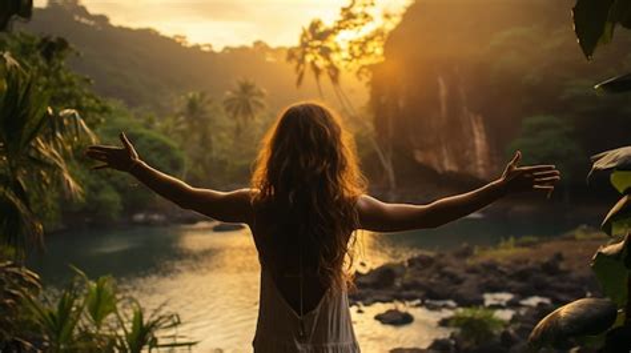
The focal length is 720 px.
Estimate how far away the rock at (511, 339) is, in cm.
864.1
